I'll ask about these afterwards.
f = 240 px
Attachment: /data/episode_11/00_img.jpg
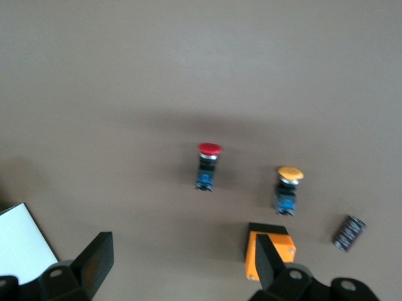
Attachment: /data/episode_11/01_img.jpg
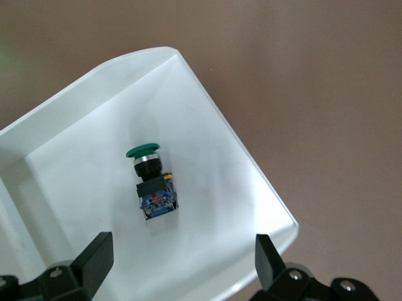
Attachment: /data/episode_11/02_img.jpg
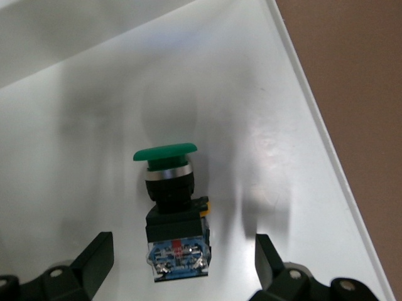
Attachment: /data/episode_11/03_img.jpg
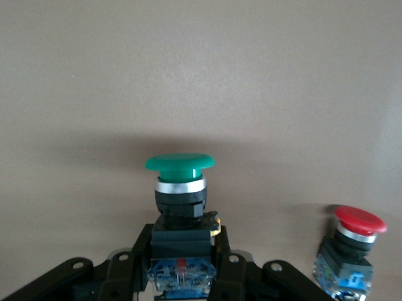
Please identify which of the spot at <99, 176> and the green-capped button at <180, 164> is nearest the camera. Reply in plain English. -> Between the spot at <99, 176> and the green-capped button at <180, 164>, the one more in the foreground is the green-capped button at <180, 164>.
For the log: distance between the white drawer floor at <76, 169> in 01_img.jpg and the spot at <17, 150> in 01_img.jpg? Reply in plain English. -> The estimated distance from the spot at <17, 150> in 01_img.jpg to the white drawer floor at <76, 169> in 01_img.jpg is 7.0 cm.
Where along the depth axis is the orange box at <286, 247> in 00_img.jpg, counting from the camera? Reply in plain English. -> The distance between the lens and the orange box at <286, 247> in 00_img.jpg is 40.8 cm.
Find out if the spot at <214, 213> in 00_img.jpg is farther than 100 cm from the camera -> No.
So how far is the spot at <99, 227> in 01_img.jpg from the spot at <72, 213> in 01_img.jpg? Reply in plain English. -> As the crow flies, the spot at <99, 227> in 01_img.jpg to the spot at <72, 213> in 01_img.jpg is 3.9 cm.
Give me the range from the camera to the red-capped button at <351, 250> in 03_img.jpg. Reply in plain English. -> The camera is separated from the red-capped button at <351, 250> in 03_img.jpg by 20.4 cm.
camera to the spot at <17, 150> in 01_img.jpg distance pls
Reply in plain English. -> The distance between the lens and the spot at <17, 150> in 01_img.jpg is 28.7 cm.
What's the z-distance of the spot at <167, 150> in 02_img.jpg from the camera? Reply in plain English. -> The estimated depth of the spot at <167, 150> in 02_img.jpg from the camera is 13.4 cm.
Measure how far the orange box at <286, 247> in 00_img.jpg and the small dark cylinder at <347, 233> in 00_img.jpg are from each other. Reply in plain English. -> The small dark cylinder at <347, 233> in 00_img.jpg lies at a distance from the orange box at <286, 247> in 00_img.jpg of about 12.7 cm.
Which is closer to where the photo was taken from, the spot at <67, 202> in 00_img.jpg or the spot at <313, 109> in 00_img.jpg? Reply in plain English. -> For the spot at <67, 202> in 00_img.jpg versus the spot at <313, 109> in 00_img.jpg, closer to the camera is the spot at <313, 109> in 00_img.jpg.
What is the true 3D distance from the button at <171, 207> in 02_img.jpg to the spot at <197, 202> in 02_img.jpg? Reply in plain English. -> The distance of the button at <171, 207> in 02_img.jpg from the spot at <197, 202> in 02_img.jpg is about 1.8 cm.
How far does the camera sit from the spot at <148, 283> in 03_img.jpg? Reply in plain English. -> The camera's distance to the spot at <148, 283> in 03_img.jpg comes out to 23.4 cm.
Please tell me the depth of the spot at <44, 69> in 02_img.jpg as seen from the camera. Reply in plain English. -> The distance from the camera to the spot at <44, 69> in 02_img.jpg is 16.6 cm.
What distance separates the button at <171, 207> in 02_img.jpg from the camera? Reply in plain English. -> The camera sees the button at <171, 207> in 02_img.jpg at a depth of 14.1 cm.
